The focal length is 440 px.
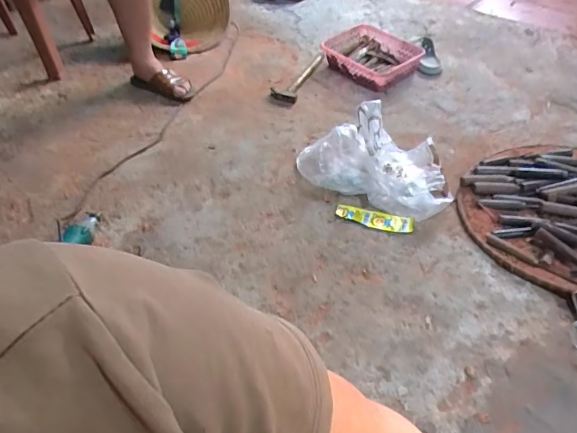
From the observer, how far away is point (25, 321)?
0.463 feet

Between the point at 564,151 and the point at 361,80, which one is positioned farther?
the point at 361,80

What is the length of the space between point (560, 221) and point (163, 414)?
99.1 centimetres

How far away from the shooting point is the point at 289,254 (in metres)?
0.964

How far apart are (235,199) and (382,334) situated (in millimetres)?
472

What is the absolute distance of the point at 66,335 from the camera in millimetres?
143

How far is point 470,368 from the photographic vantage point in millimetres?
735

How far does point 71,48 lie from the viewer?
4.858 ft

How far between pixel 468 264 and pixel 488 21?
125.1 centimetres

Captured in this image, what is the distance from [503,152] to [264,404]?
1.106 meters

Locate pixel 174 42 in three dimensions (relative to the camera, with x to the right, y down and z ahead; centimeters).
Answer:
(-36.3, -56.2, 146.5)

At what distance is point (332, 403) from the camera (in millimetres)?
253

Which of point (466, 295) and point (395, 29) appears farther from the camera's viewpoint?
point (395, 29)

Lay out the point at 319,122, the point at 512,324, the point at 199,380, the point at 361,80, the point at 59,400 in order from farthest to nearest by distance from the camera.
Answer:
the point at 361,80
the point at 319,122
the point at 512,324
the point at 199,380
the point at 59,400

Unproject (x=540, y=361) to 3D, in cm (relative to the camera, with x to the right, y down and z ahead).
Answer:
(43.5, 25.1, 73.2)

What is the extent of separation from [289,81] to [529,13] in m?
1.134

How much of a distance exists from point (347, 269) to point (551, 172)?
0.548 m

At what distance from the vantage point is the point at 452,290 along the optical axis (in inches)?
33.64

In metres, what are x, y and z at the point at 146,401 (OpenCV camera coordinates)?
(-0.045, 0.059, 0.149)

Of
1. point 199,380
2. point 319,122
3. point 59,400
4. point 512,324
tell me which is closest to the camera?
point 59,400

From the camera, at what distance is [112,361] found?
0.145m

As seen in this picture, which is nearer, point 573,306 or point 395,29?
point 573,306

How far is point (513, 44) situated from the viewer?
60.08 inches
